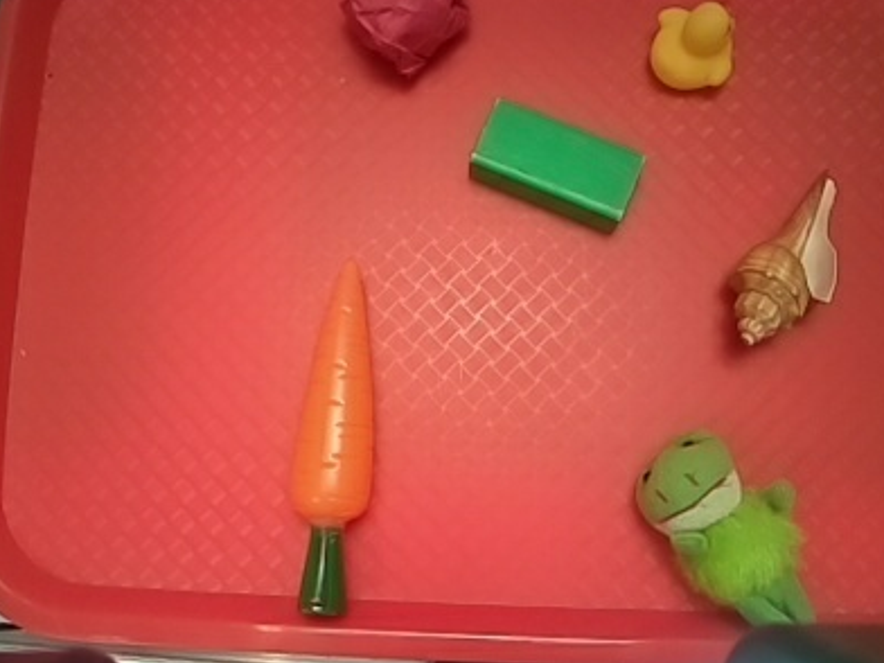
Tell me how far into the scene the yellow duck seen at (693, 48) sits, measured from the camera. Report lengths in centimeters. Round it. 28 cm.
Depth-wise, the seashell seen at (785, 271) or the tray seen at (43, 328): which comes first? It looks like the seashell is nearer.
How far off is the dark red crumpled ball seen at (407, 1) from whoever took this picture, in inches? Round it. 11 in from the camera.
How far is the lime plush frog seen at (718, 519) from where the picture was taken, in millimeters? The camera is 251 mm from the lime plush frog seen at (718, 519).
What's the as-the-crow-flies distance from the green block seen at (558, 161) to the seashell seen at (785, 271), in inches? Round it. ~4 in
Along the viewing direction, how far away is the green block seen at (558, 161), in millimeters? The depth is 281 mm.
